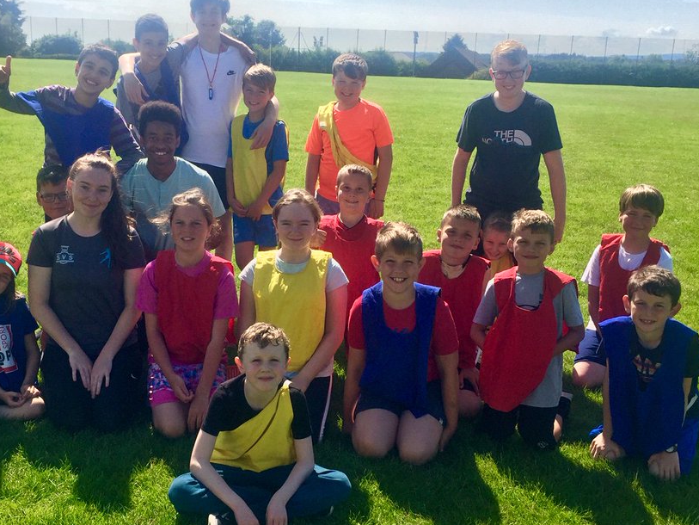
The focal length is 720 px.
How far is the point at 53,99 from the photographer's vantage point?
522cm

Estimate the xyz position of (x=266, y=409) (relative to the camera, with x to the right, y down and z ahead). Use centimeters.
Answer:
(-41, 72, 352)

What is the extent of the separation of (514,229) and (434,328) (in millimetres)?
792

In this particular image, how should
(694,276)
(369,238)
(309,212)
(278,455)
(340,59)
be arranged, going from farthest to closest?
1. (694,276)
2. (340,59)
3. (369,238)
4. (309,212)
5. (278,455)

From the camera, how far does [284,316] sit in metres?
4.33

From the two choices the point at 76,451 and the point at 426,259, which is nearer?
the point at 76,451

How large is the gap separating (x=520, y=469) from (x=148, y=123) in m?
3.25

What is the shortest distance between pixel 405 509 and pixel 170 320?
5.91 feet

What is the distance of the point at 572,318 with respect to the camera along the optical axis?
4.46 meters

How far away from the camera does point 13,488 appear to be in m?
3.64

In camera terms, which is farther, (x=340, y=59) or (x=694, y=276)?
(x=694, y=276)

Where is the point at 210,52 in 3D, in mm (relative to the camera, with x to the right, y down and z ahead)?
(-1130, -1700, 5848)

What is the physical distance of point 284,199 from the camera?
4.28 meters

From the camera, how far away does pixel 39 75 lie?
111ft

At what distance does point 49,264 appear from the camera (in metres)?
4.38

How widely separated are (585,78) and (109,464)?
5990cm

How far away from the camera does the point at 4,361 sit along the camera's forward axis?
174 inches

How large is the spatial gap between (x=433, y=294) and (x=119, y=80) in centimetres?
321

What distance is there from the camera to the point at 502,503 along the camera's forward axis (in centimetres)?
384

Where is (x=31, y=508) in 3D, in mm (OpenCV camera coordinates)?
(-1603, 1238, 3495)

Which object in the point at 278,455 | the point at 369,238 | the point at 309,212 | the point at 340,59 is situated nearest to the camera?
the point at 278,455

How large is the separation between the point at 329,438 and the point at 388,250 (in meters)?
1.24
